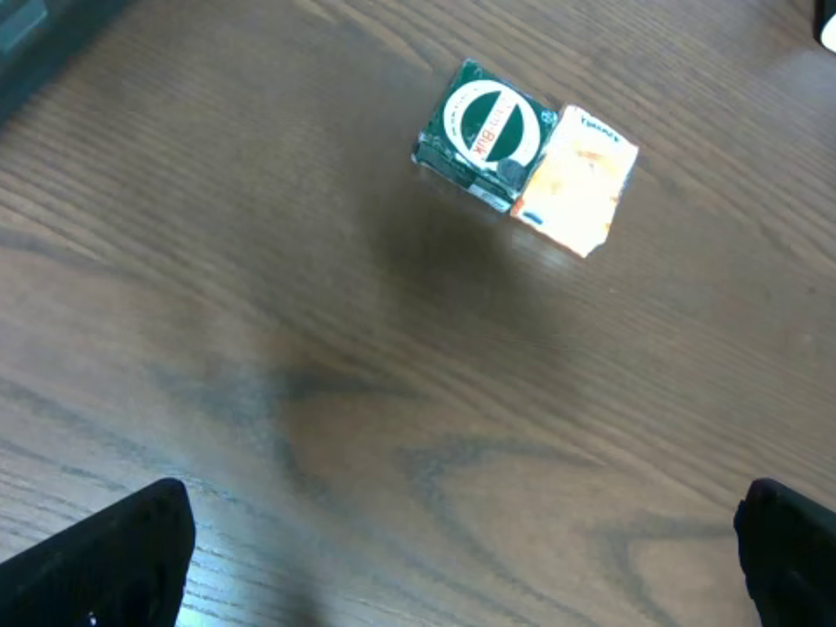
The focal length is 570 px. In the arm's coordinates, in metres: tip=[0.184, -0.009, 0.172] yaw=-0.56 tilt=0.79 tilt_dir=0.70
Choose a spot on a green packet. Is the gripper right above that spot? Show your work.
Green packet: pixel (485, 133)
Spot straight below the gripper: (341, 491)
Error right in the picture ~ 0.062 m
Error up in the picture ~ 0.185 m
Picture right, in the arm's axes = (cos(yaw), sin(yaw)) = (cos(-0.56), sin(-0.56)) = (0.847, -0.531)
Picture up, in the arm's axes = (-sin(yaw), cos(yaw)) = (0.531, 0.847)
Move = error right * picture right + error up * picture up = 0.062 * (0.847, -0.531) + 0.185 * (0.531, 0.847) = (0.151, 0.124) m
Target = tip + move = (0.184, -0.009) + (0.151, 0.124) = (0.335, 0.115) m
Length of the move = sqrt(0.151**2 + 0.124**2) = 0.195 m
Lined up (within 0.02 m)? 0.195 >= 0.02, so no
